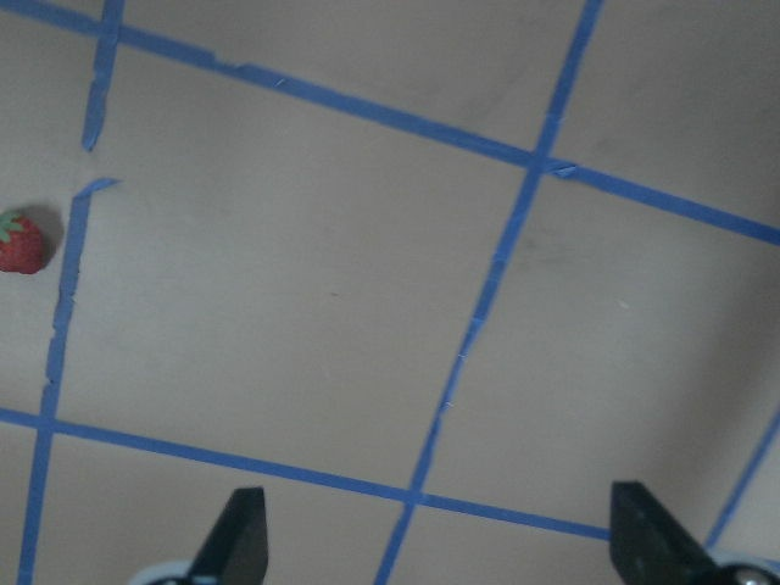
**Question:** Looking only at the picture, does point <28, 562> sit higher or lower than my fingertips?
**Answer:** Lower.

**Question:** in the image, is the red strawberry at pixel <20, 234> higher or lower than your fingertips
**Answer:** Higher.

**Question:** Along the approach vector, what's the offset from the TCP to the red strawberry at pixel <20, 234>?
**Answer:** 0.144 meters.

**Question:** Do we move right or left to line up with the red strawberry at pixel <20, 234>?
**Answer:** Left.

